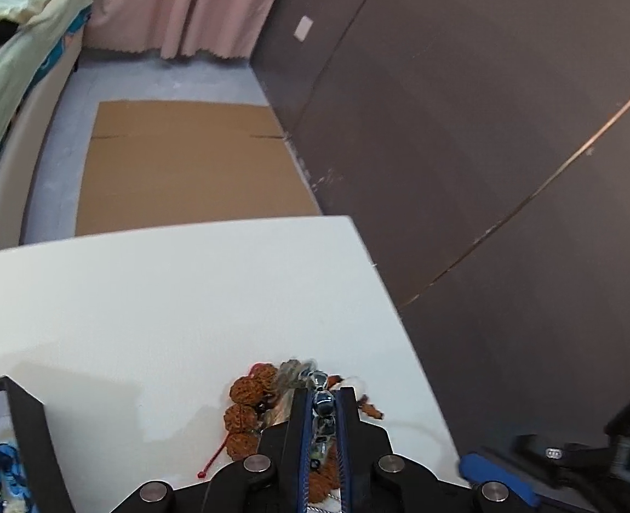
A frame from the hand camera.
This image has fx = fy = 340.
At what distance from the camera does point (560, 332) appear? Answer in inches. 16.7 inches
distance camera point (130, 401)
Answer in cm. 16.3 centimeters
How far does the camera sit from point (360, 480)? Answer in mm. 70 millimeters
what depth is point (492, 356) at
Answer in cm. 53.4 centimeters
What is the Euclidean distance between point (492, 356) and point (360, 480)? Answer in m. 0.572 meters
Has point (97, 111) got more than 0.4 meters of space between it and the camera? yes
